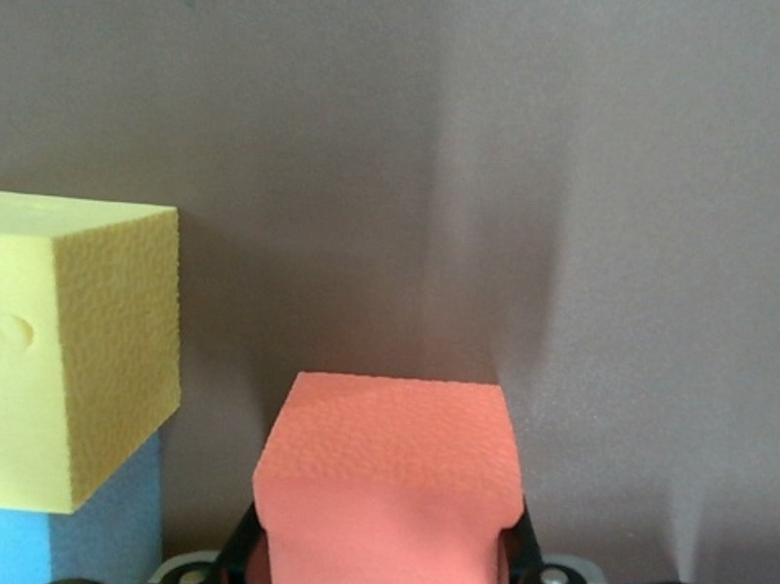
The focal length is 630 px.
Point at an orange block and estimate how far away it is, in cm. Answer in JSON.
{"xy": [389, 478], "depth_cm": 12.9}
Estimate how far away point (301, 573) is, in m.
0.131
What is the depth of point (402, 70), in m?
0.165
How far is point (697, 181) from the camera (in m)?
0.171
